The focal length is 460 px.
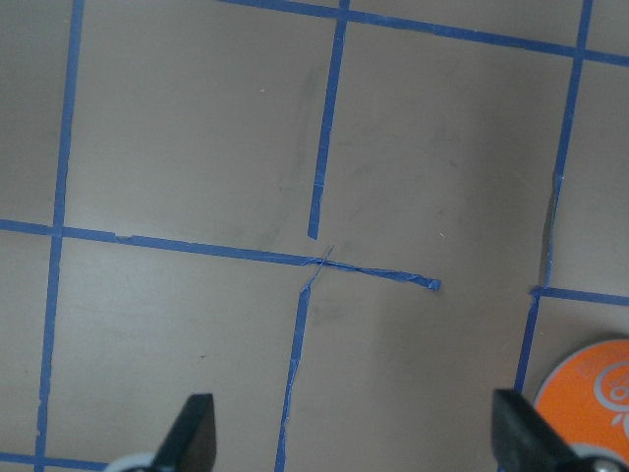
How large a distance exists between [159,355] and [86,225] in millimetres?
147

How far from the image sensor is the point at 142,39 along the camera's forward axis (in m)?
0.427

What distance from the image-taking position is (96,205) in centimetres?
44.3

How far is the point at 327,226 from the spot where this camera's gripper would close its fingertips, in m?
0.304

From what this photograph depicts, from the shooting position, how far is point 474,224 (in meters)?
0.463

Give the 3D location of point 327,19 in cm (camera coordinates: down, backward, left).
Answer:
(-20.6, -43.3, -1.1)

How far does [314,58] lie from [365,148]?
0.098 meters

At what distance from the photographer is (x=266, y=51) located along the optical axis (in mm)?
434

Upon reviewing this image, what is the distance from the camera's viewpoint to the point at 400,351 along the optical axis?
0.475 metres

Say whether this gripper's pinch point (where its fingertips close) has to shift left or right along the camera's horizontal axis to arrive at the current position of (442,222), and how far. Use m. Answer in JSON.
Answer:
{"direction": "right", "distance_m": 0.116}

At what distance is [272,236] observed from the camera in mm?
455

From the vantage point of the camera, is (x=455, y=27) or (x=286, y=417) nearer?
(x=455, y=27)

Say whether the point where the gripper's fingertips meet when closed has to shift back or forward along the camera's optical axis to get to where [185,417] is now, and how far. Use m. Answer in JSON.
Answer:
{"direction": "back", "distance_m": 0.032}

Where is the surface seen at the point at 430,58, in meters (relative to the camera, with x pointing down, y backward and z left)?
(-0.172, -0.442, -0.111)

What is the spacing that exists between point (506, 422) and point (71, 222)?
0.433 m

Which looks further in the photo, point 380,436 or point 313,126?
point 380,436

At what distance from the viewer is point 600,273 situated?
47.6 cm

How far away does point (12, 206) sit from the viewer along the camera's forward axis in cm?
43.9

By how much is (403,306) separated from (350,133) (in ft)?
0.600

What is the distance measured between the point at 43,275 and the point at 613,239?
578mm

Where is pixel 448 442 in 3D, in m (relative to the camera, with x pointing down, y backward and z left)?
(0.222, -0.489, -0.141)

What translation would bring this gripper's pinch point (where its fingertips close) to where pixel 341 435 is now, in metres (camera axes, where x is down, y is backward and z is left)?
(0.153, -0.323, -0.015)

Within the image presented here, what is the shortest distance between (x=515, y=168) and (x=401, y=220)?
12.6cm

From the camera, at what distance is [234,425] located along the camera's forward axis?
0.476 m
